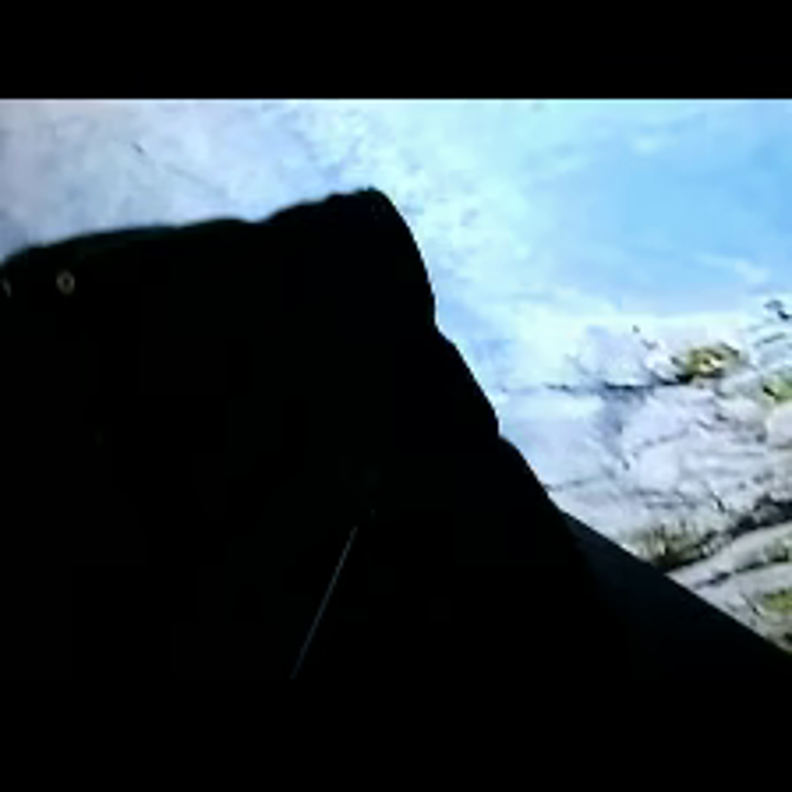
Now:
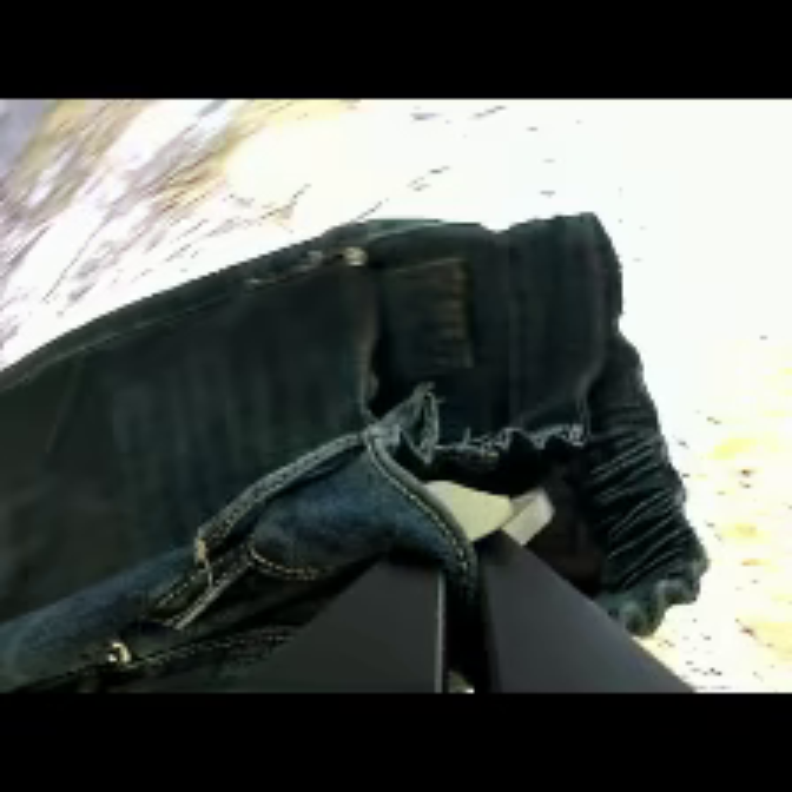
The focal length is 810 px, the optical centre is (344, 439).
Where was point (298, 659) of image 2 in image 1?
on the gripper
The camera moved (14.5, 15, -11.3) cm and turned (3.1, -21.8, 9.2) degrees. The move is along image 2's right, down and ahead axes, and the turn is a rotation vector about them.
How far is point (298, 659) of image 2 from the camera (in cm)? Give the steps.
Match in image 1: it moves with the camera, so can't triangulate
Depth by eye ~ 11.1 cm
